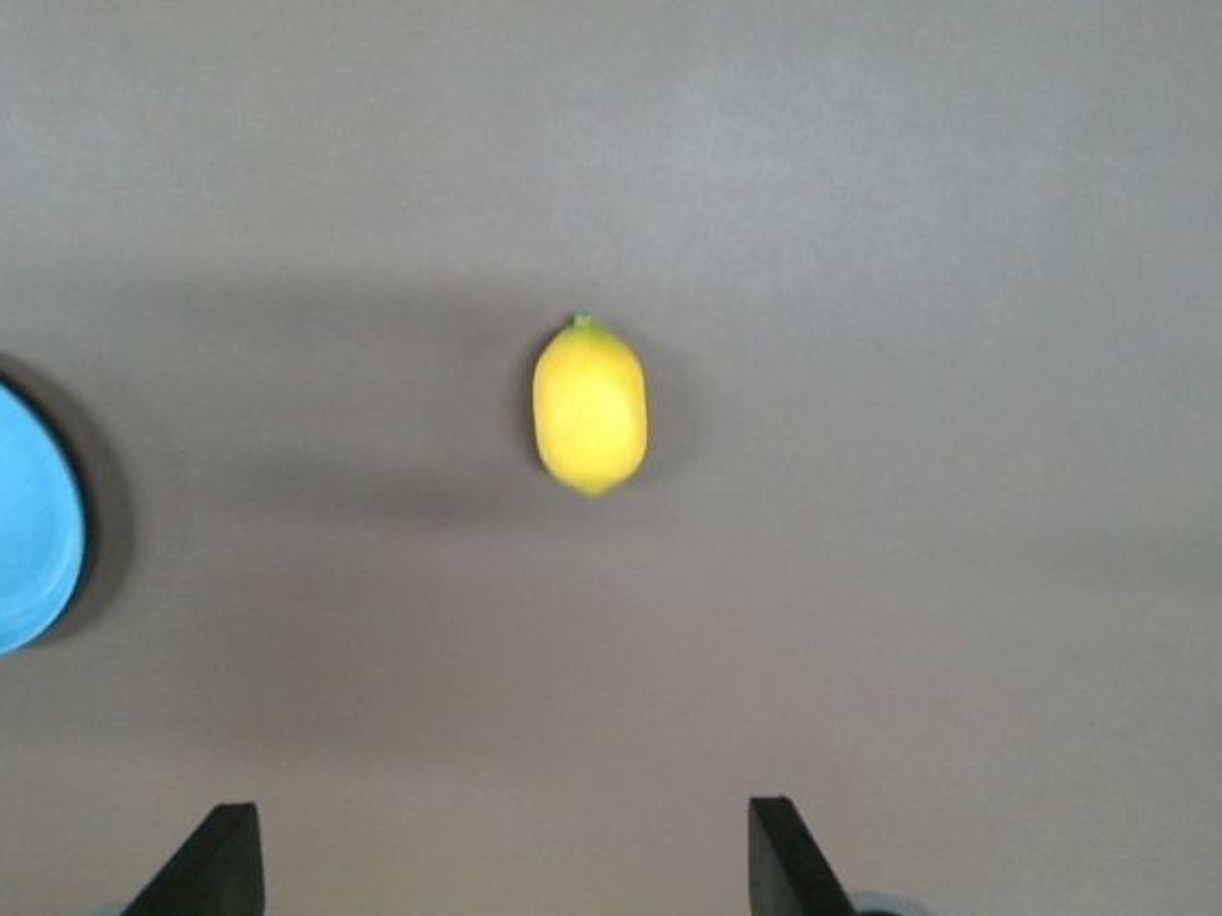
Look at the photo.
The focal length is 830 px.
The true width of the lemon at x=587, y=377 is 57 millimetres.
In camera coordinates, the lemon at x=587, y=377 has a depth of 411 millimetres.
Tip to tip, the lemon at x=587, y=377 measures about 88 millimetres.
